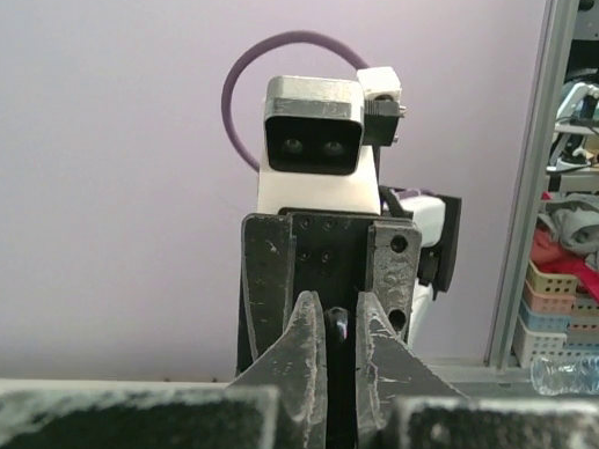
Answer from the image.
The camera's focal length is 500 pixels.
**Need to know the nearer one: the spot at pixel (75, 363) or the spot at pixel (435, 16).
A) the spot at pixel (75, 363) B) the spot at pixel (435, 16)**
B

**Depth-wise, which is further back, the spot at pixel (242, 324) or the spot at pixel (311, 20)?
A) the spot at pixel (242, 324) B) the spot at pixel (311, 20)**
B

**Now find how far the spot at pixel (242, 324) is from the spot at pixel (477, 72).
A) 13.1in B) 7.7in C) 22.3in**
C

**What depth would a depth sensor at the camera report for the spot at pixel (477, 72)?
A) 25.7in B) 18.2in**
A

